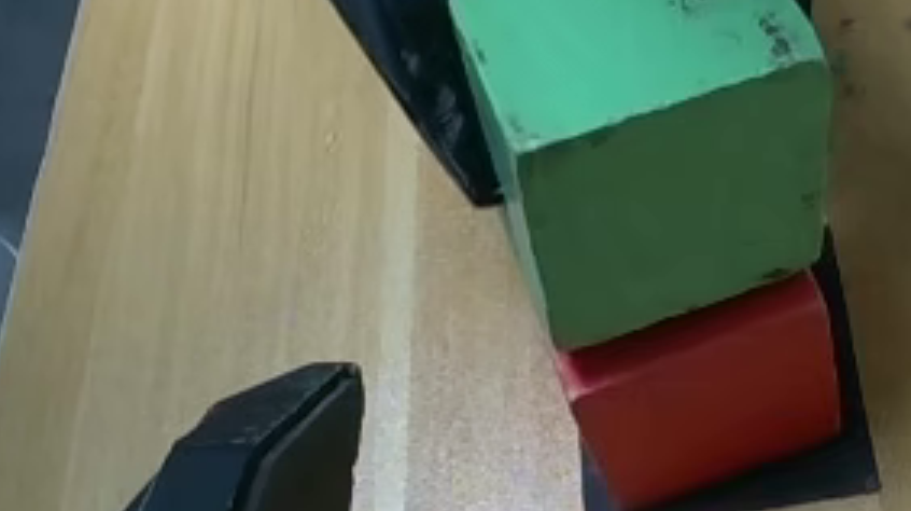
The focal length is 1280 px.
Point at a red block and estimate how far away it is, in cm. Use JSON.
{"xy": [696, 392], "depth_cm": 18.9}
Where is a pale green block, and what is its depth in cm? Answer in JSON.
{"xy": [641, 134], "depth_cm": 15.3}
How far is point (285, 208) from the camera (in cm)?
26.3
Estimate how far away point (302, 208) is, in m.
0.262
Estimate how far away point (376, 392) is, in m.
0.234
